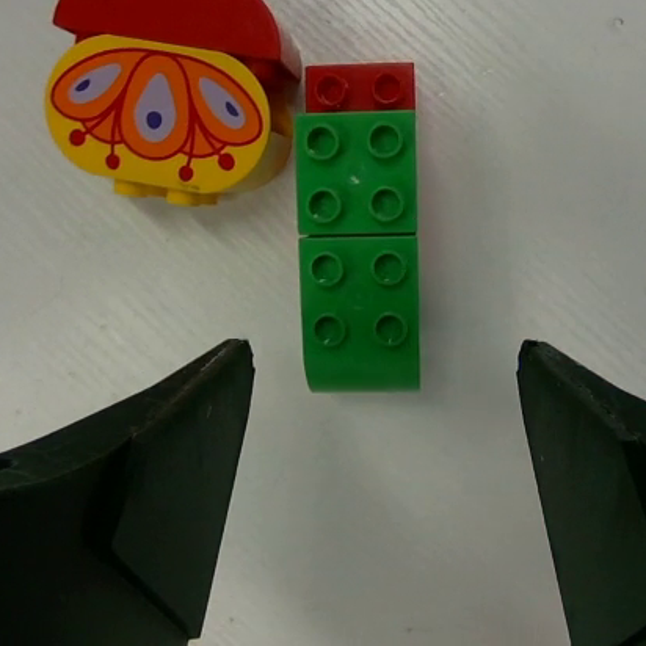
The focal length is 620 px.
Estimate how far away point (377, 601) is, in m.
0.212
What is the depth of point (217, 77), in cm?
16.4
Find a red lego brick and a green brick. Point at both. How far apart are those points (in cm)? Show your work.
Red lego brick: at (350, 88), depth ≈ 17.0 cm
Green brick: at (358, 281), depth ≈ 16.1 cm
Offset in the image plane ≈ 5.3 cm
Depth offset = 17.0 − 16.1 = 0.9 cm
Total distance = √(offset in the image plane² + depth offset²) = √(5.3² + 0.9²) = 5.4 cm
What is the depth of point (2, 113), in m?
0.199
